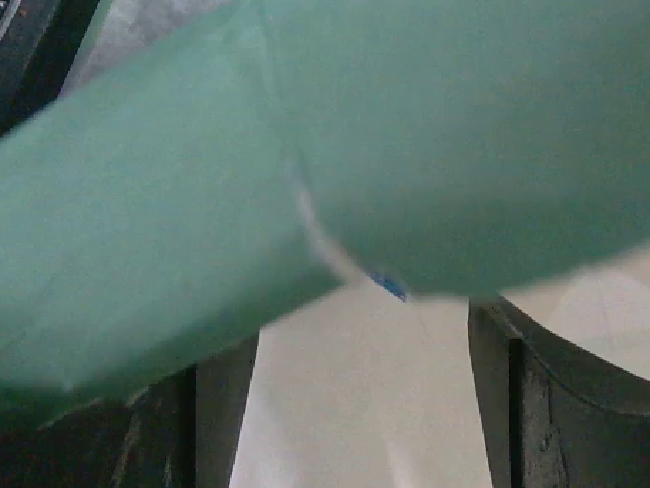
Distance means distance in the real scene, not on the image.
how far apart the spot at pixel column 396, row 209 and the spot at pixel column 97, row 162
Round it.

about 5 centimeters

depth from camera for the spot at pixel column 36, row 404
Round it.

about 8 centimeters

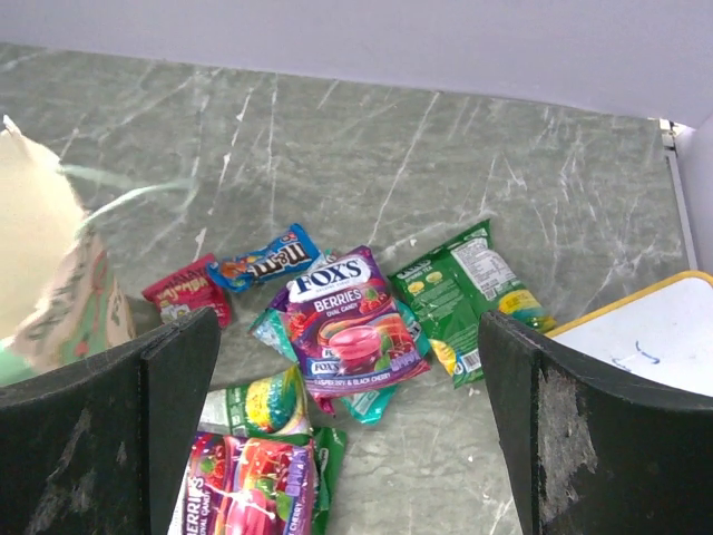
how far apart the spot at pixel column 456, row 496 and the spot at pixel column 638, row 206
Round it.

about 43 centimeters

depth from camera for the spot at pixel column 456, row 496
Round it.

about 43 centimeters

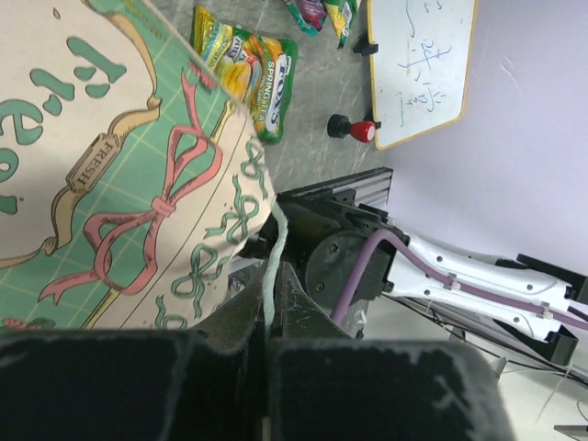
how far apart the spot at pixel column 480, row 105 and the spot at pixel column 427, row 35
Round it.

about 21 centimeters

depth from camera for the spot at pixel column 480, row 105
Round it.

about 74 centimeters

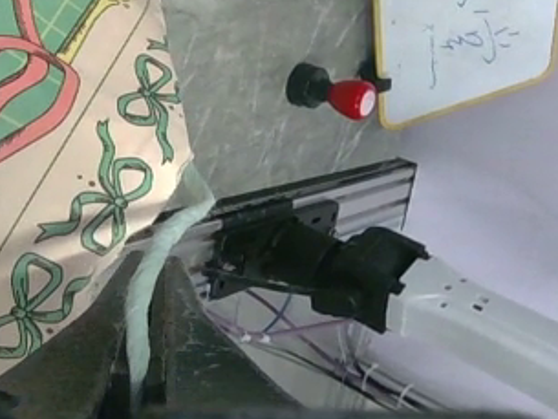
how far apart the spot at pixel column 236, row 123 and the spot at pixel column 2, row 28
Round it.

about 47 centimeters

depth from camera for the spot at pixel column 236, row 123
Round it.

about 63 centimeters

